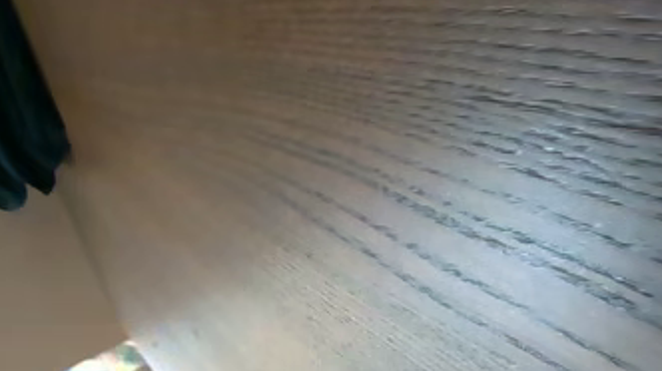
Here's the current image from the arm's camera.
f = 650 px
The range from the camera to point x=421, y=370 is six inches.
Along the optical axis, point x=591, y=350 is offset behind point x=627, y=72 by one inch.
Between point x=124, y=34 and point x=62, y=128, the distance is twelve inches.
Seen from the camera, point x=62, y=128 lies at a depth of twenty-one inches.
